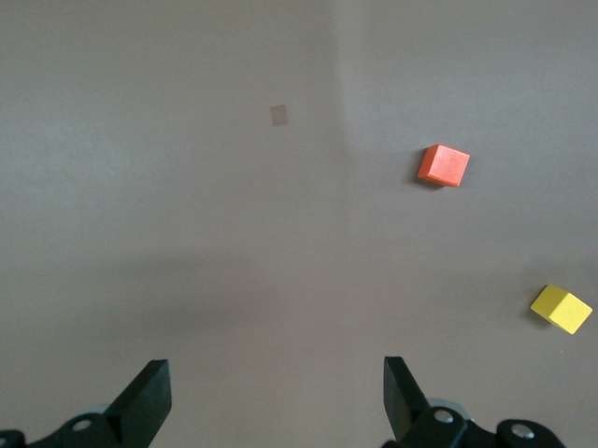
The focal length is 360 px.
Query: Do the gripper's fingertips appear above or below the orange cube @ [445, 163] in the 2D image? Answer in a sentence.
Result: In the 2D image, the gripper's fingertips are below the orange cube @ [445, 163].
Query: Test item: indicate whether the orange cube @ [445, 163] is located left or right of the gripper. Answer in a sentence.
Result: With the gripper as reference, the orange cube @ [445, 163] sits to the right.
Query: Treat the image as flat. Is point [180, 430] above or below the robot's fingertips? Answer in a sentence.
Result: In the image, point [180, 430] is below the robot's fingertips.
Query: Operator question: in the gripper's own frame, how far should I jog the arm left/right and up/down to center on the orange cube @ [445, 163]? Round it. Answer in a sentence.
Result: To center the orange cube @ [445, 163] on the tool axis, the gripper moves 8 in to the right and 5 in up.
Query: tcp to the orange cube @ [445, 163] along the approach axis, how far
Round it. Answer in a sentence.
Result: Counting only the direction the gripper points, the orange cube @ [445, 163] is ahead of the jaw tips by 14 in.
